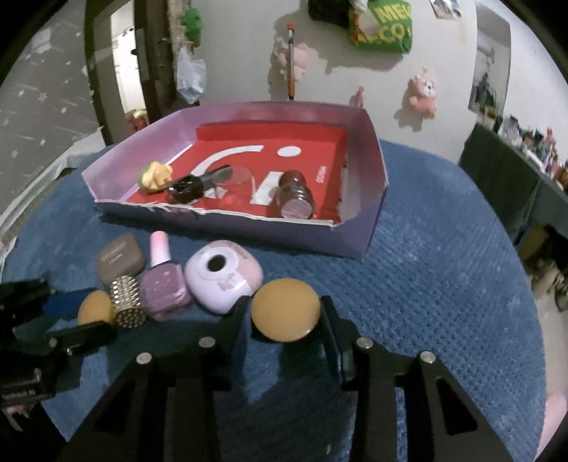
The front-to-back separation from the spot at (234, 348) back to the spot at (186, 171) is 188 millimeters.
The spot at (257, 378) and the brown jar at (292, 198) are 129 millimeters apart.
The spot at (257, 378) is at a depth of 106 millimeters.
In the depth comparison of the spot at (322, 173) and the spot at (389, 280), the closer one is the spot at (389, 280).
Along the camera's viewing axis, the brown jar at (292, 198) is 168 millimeters out.
